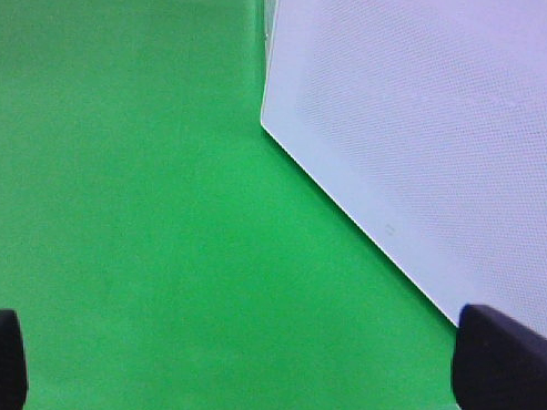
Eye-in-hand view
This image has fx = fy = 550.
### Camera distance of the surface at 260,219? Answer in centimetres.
46.8 cm.

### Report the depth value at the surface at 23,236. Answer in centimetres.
42.9 cm.

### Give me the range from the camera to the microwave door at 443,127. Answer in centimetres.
35.2 cm.

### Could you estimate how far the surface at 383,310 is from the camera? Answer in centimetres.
42.1 cm.

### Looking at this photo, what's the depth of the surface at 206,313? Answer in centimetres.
40.3 cm.

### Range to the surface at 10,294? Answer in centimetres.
39.4 cm.

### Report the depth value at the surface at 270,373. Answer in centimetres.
37.7 cm.

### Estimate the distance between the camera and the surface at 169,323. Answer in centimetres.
39.4 cm.

